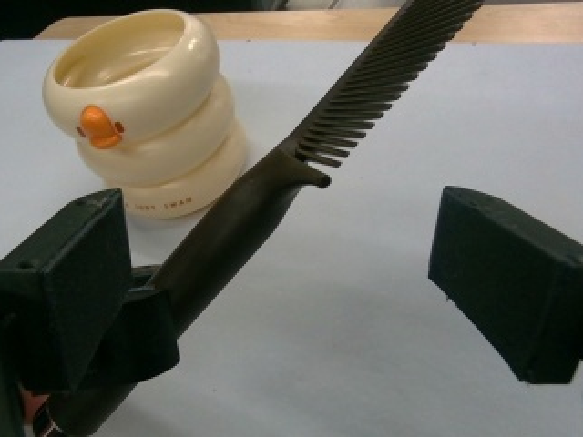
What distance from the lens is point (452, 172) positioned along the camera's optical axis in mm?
247

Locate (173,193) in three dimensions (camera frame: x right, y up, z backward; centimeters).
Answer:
(-7.1, 1.5, -23.3)

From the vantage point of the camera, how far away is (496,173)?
241 mm

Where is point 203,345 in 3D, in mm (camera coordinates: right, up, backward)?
(-46, -66, -201)

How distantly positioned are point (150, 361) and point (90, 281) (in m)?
0.028

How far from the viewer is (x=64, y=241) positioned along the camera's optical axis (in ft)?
0.226

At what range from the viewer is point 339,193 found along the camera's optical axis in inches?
9.87

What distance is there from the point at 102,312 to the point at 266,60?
33.0 cm

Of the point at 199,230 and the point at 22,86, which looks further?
the point at 22,86

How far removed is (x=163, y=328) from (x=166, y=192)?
0.503ft

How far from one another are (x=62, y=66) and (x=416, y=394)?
0.254 m

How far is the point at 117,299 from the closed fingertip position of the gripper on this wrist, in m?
0.047

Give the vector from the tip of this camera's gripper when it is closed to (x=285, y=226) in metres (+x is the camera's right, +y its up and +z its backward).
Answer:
(-0.002, 0.001, -0.128)

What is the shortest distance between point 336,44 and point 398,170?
6.62 inches

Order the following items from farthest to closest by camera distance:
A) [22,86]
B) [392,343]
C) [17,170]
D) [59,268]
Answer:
[22,86]
[17,170]
[392,343]
[59,268]

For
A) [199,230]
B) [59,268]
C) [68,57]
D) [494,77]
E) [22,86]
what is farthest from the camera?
[22,86]

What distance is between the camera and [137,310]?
3.47 inches

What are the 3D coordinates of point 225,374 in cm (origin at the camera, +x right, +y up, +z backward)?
(-3.3, -7.6, -19.0)

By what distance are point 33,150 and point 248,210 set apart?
0.328 meters

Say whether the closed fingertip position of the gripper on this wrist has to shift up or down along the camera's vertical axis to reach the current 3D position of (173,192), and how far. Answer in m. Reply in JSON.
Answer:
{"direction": "up", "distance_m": 0.022}

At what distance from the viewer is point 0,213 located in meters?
0.291

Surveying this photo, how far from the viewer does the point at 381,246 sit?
22.2 cm

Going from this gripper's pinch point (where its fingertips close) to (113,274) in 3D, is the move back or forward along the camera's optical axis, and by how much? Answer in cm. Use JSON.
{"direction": "back", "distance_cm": 2.9}

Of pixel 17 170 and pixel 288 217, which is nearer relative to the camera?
pixel 288 217

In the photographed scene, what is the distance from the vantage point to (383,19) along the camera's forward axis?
417mm

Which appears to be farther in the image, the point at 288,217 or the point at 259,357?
the point at 288,217

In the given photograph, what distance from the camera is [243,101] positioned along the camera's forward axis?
33.1cm
